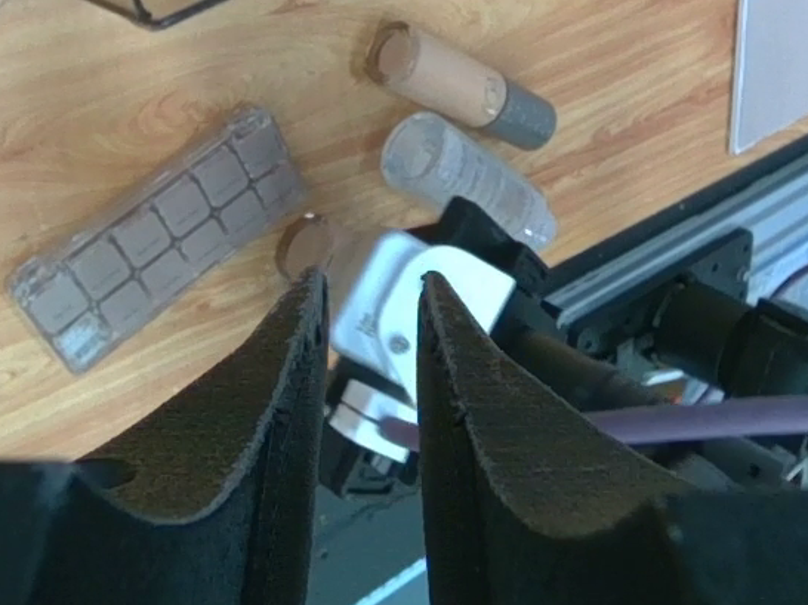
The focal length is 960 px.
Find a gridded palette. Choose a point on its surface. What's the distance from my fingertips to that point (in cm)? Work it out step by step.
Where the fingertips would meet: pixel (371, 289), depth ~ 14.9 cm
Gridded palette: pixel (221, 195), depth ~ 41.3 cm
Forward = object depth - fingertip depth = 41.3 - 14.9 = 26.4 cm
Right of the fingertips ~ -6.6 cm
Down from the fingertips ~ -0.6 cm
Straight-line distance = sqrt(forward**2 + right**2 + down**2) = sqrt(26.4**2 + (-6.6)**2 + (-0.6)**2) = 27.2 cm
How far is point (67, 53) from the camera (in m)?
0.364
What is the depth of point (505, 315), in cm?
35.1
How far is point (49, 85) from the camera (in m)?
0.364
